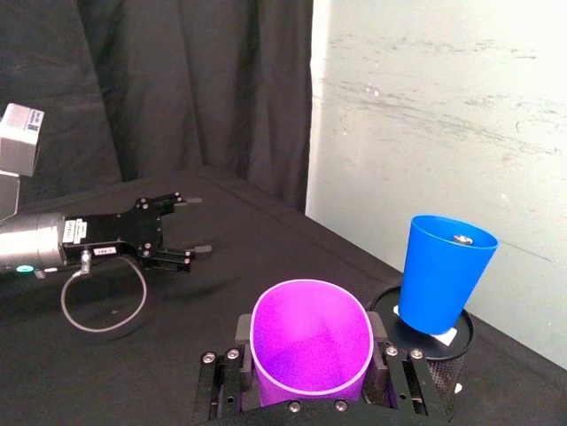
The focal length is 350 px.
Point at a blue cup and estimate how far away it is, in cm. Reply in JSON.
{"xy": [449, 250], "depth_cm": 24.1}
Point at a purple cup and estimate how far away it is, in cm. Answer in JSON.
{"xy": [304, 319], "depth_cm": 16.9}
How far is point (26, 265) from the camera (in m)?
0.346
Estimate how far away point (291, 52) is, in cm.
85.1
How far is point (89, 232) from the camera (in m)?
0.367
